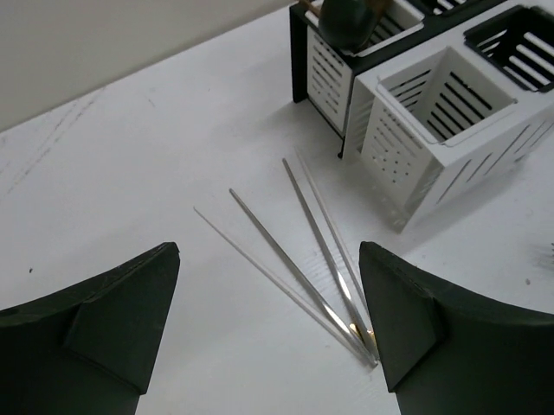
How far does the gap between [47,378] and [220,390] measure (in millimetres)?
270

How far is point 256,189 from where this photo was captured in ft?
1.274

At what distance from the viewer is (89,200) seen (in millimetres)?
397

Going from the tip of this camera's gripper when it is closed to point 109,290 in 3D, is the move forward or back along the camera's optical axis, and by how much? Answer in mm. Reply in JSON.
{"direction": "back", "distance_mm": 59}

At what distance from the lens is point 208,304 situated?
33.7 centimetres

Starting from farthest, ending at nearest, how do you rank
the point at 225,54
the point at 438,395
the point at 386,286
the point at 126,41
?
the point at 225,54 > the point at 126,41 > the point at 386,286 > the point at 438,395

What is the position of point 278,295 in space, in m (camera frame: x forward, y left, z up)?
(0.337, 0.001, -0.082)

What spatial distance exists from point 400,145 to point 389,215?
9.7 cm

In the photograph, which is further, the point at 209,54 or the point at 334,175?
the point at 209,54

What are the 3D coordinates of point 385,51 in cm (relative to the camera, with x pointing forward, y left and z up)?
(28.7, -9.1, 13.7)

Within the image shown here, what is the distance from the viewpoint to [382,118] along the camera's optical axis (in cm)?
29.5

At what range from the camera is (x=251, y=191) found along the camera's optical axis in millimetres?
388

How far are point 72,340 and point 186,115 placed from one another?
0.405 meters

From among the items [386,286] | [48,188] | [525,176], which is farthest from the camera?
[48,188]

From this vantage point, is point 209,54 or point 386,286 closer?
point 386,286

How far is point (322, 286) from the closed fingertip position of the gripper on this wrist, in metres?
0.203

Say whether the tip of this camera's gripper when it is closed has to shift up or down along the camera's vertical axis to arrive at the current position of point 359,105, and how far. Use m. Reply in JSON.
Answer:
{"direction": "up", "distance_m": 0.116}

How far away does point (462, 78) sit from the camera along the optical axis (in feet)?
0.948

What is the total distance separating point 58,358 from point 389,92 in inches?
11.69

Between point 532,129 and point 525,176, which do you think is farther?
point 525,176

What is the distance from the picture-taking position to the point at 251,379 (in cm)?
30.6

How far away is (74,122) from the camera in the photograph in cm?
44.7

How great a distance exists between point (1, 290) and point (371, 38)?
1.582ft

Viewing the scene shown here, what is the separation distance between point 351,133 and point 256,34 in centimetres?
25.7

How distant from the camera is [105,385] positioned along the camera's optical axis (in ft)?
0.288

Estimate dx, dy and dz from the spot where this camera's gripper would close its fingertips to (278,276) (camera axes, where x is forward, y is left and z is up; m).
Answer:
(0.195, -0.005, -0.049)

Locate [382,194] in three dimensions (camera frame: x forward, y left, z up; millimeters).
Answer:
(376, -114, 20)
